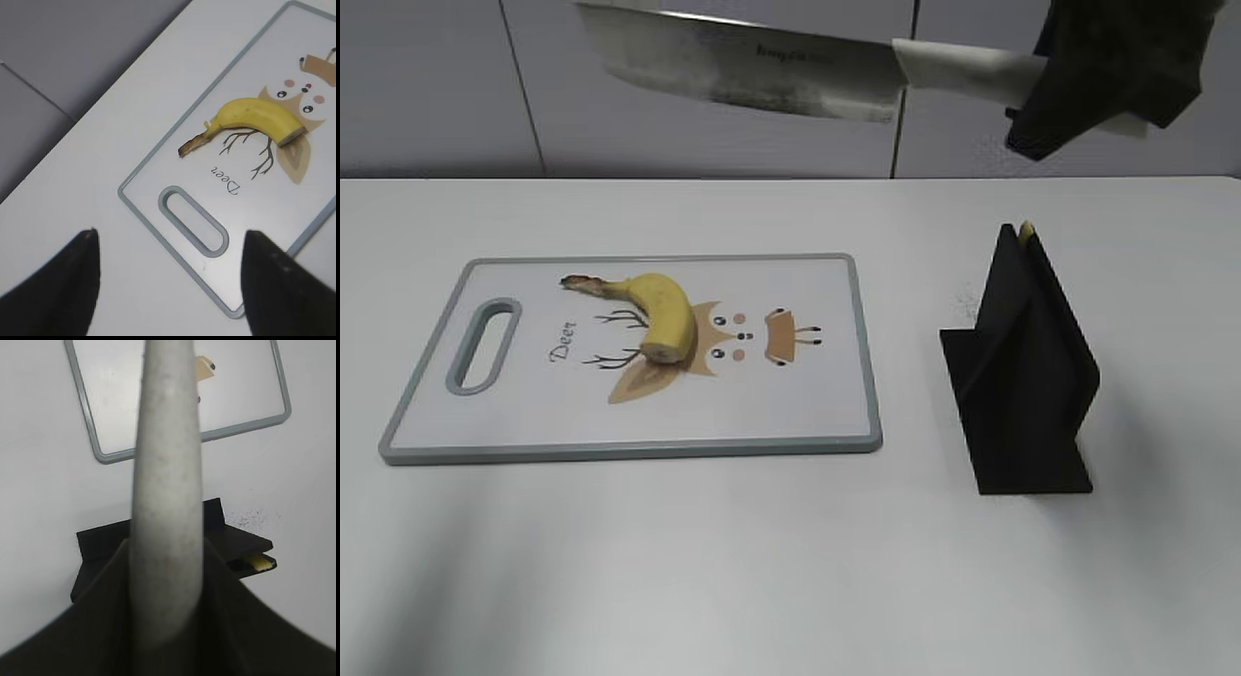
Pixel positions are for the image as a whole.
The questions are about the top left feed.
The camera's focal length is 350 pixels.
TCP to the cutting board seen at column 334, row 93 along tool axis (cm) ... 33
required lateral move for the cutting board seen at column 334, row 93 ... right
